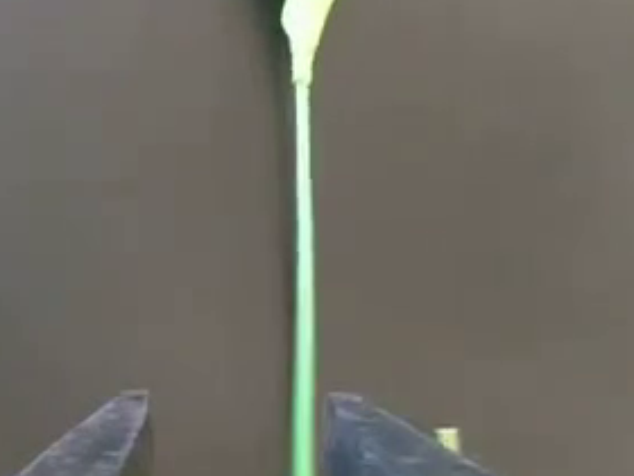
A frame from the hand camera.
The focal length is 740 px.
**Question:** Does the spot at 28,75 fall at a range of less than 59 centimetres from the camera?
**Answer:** Yes

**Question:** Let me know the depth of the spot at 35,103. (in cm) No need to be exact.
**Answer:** The depth is 24 centimetres.

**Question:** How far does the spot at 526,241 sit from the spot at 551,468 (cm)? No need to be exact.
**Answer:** 10 centimetres or so.

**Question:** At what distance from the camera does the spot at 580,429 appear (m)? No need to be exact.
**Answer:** The camera is 0.35 metres from the spot at 580,429.

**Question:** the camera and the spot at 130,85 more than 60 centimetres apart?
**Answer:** No

